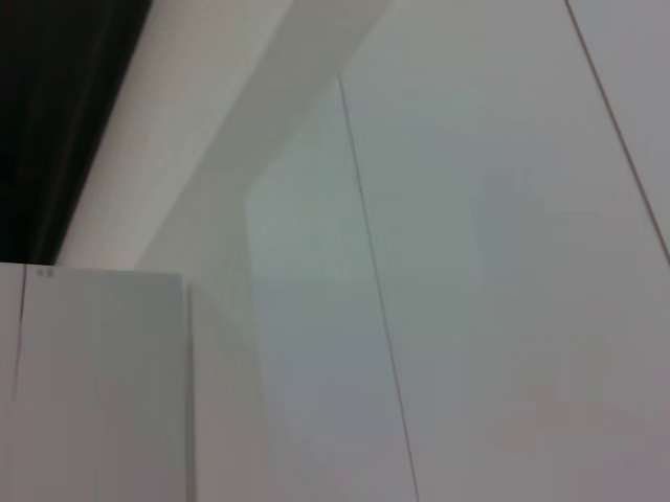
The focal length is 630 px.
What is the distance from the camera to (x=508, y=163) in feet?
2.129

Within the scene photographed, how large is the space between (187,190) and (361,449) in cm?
93.1

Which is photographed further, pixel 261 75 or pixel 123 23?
pixel 123 23

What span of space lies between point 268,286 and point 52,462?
57.1 cm

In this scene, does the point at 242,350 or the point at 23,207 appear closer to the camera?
the point at 242,350

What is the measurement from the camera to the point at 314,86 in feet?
3.382

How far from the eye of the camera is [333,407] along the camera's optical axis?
88.9 centimetres

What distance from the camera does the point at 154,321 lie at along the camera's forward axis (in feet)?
4.785

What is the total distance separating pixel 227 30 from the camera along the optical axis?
1.409 meters

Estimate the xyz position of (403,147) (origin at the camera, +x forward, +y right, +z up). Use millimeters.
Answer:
(802, 78, 133)

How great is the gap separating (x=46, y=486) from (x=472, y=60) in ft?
3.581

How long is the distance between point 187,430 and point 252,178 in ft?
1.881

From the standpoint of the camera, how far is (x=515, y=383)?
61.4cm

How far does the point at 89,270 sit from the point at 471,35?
1.071m

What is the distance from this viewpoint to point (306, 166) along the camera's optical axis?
3.372 feet

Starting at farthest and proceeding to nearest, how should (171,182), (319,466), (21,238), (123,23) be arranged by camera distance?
(21,238)
(123,23)
(171,182)
(319,466)

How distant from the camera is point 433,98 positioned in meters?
0.760

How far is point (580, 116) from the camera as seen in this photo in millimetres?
585

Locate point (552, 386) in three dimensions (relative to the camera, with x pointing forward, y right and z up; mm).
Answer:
(579, 191, -121)

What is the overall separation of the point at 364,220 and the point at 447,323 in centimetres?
22.0

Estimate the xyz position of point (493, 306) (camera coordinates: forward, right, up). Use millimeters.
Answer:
(648, 155, -55)

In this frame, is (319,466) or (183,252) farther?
(183,252)

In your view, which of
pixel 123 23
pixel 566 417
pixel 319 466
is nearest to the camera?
pixel 566 417
